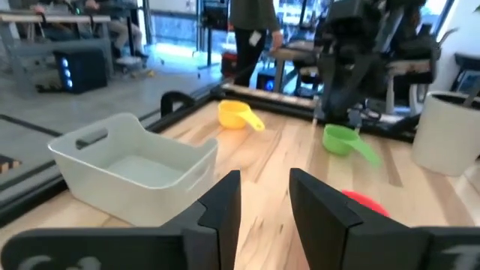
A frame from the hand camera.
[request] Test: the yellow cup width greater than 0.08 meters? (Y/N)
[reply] Y
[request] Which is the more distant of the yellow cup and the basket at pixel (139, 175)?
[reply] the yellow cup
